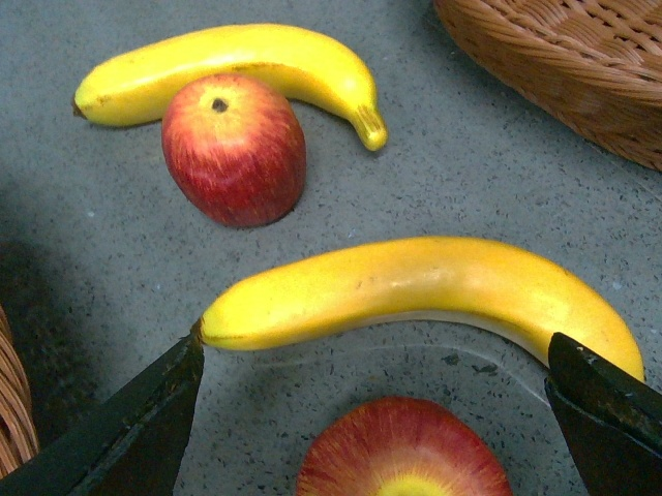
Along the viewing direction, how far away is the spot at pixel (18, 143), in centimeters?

It's 27.0 cm away.

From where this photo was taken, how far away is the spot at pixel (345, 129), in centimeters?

Somewhere near 25.7 cm.

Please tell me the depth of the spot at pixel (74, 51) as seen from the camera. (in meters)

It's roughly 0.310 m from the lens.

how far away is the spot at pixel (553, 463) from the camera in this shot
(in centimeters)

The camera is 16.8 cm from the spot at pixel (553, 463).

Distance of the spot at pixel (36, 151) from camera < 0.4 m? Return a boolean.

true

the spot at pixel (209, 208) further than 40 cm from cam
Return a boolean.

false

